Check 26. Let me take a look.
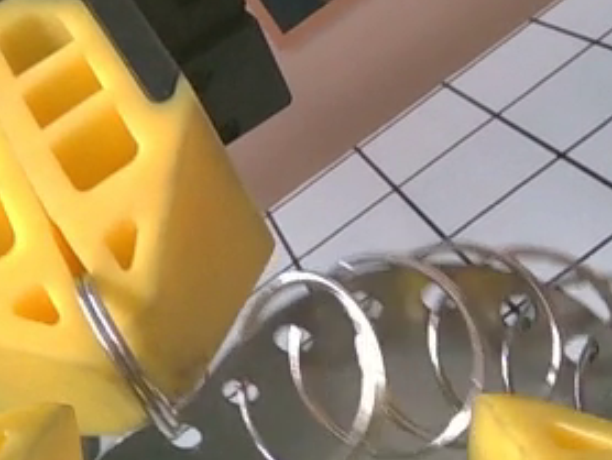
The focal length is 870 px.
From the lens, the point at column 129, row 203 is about 11.1 cm away.
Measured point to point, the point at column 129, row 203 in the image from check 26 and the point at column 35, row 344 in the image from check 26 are 2.1 cm apart.
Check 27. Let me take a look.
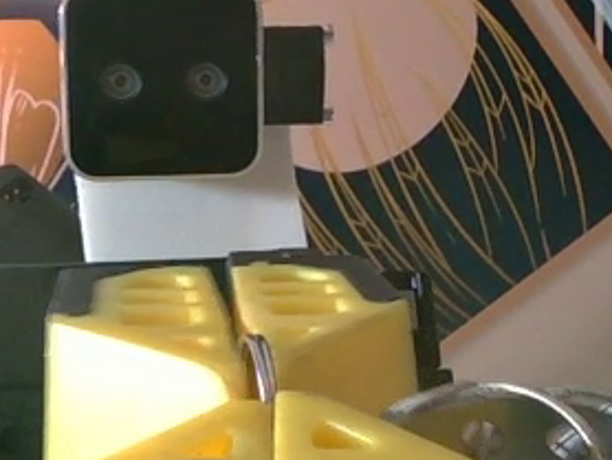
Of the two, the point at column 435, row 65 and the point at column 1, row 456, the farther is the point at column 435, row 65.
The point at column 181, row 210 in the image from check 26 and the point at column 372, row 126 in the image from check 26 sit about 76.1 cm from each other.
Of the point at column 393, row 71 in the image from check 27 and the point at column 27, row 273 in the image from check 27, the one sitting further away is the point at column 393, row 71 in the image from check 27.
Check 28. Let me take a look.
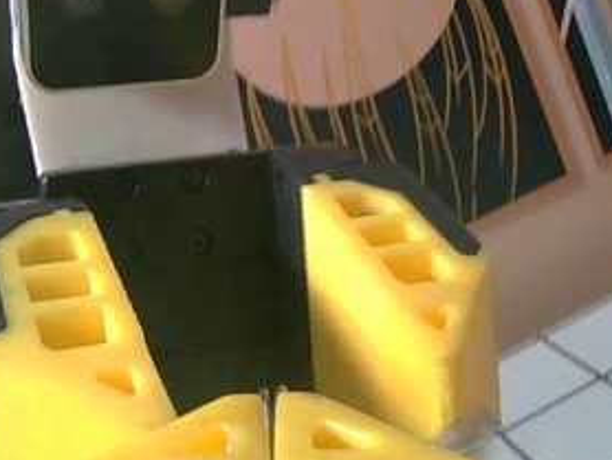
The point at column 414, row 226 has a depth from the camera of 16.9 cm.
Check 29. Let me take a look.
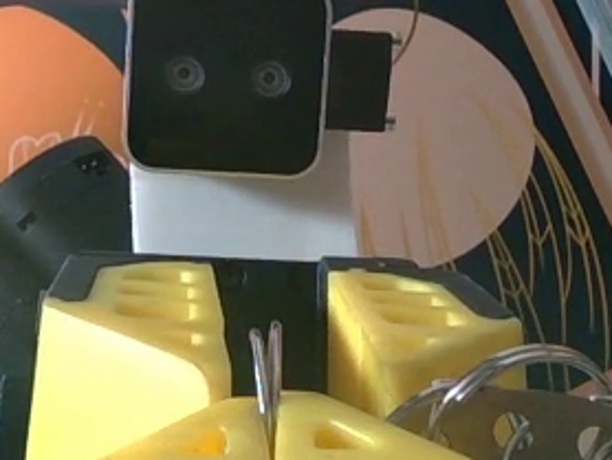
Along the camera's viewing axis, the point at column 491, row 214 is 85.4 cm out.
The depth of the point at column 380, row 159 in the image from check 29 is 83.4 cm.
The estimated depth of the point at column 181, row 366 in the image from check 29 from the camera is 10.4 cm.
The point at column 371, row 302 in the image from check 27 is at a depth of 13.4 cm.
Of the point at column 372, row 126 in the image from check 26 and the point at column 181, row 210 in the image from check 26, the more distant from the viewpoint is the point at column 372, row 126 in the image from check 26.
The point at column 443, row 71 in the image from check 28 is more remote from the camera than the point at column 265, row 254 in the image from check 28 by 65.0 cm.
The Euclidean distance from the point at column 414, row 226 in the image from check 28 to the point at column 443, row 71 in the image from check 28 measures 70.8 cm.
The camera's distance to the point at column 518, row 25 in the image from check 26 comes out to 84.7 cm.
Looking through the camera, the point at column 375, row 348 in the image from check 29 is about 11.7 cm away.
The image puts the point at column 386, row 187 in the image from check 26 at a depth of 72.0 cm.
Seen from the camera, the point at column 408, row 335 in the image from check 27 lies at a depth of 13.2 cm.
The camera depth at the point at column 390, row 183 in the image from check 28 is 18.3 cm.
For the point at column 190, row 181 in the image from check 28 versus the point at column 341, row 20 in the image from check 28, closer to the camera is the point at column 190, row 181 in the image from check 28.
